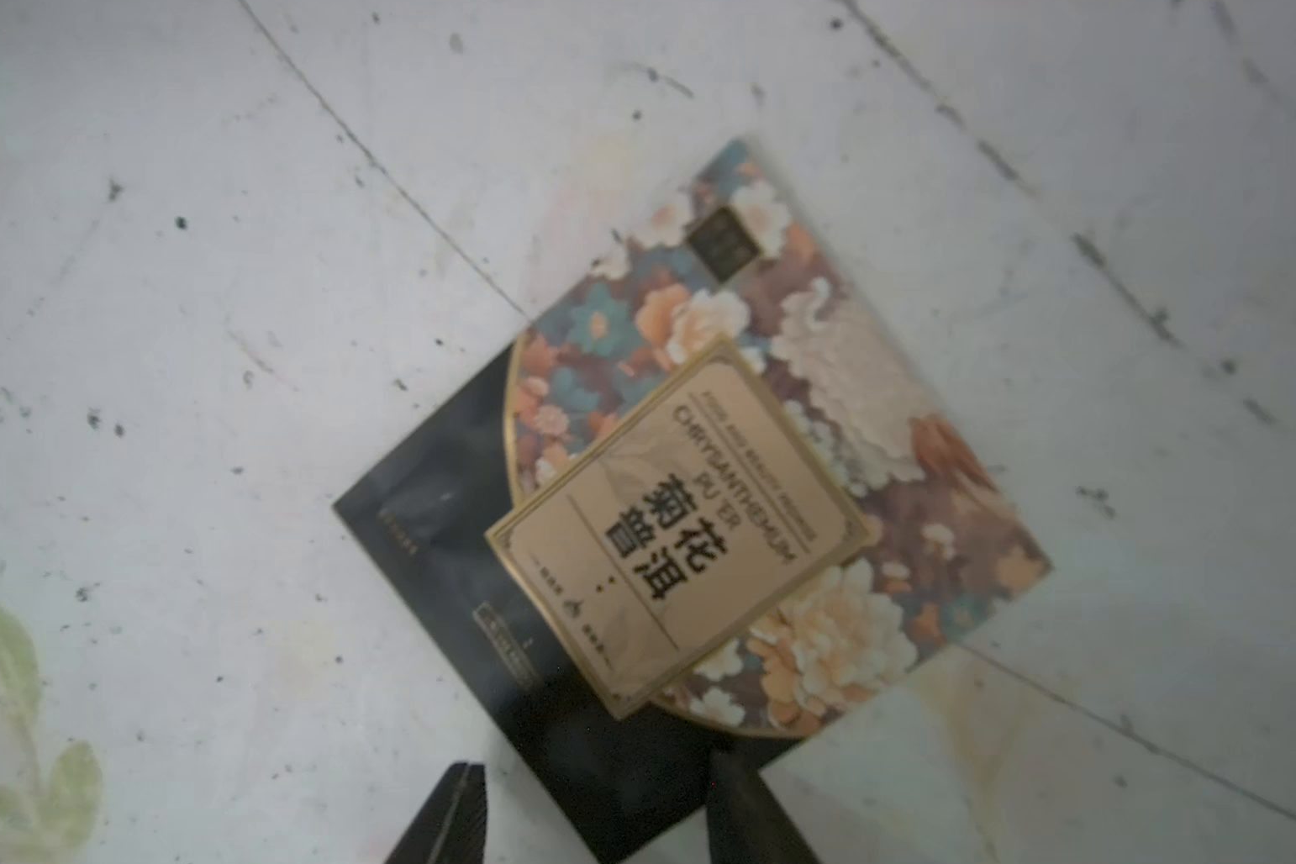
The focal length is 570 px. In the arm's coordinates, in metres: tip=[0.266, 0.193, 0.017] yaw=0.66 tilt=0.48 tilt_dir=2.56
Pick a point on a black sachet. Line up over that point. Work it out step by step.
Black sachet: pixel (692, 514)
Where the gripper would land: (598, 772)
Offset right in the picture ≈ 0.016 m
Offset up in the picture ≈ 0.043 m
Picture right, in the arm's axes = (cos(yaw), sin(yaw)) = (cos(0.66), sin(0.66)) = (0.790, 0.613)
Picture up, in the arm's axes = (-sin(yaw), cos(yaw)) = (-0.613, 0.790)
Move = offset right × picture right + offset up × picture up = 0.016 × (0.790, 0.613) + 0.043 × (-0.613, 0.790) = (-0.014, 0.044) m
Goal = tip + move = (0.266, 0.193) + (-0.014, 0.044) = (0.252, 0.237) m
Distance to move = √((-0.014)² + 0.044²) = 0.046 m
Lined up to begin with (within 0.02 m)? 0.046 ≥ 0.02, so no
